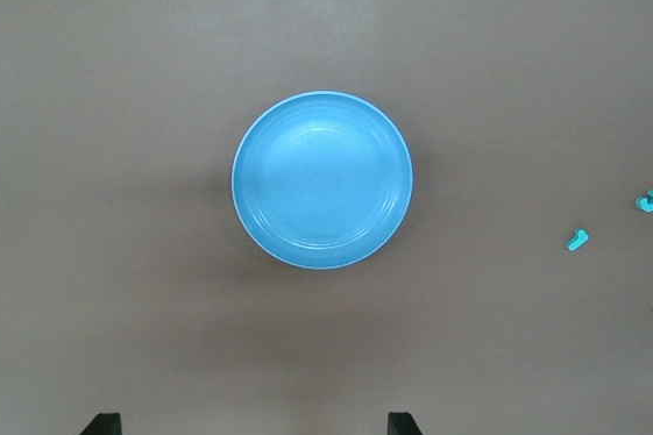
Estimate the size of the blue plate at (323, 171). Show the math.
Real span ≈ 19.7 cm
Edge pixels: (232, 179), (412, 179)
Span in pixels = 412 - 232 = 180 px
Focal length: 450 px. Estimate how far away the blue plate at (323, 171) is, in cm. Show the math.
Distance = focal length · real span / span in pixels = 450 · 19.7 / 180 = 49.2 cm
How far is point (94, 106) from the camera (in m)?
0.490
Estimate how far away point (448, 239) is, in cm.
53.9
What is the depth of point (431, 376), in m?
0.607
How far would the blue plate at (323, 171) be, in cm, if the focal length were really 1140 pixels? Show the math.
Distance = focal length · real span / span in pixels = 1140 · 19.7 / 180 = 124.8 cm
